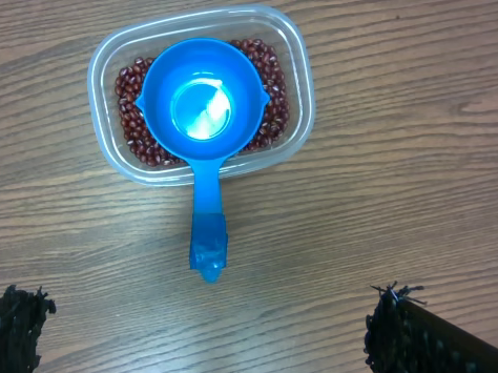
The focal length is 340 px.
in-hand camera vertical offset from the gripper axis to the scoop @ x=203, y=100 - Up by 0.8 in.
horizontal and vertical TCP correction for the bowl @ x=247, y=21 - Right by 1.0 in, then up by 3.1 in.
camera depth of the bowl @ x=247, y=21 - 9.5 in.
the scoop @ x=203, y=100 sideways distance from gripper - Left by 0.3 in.
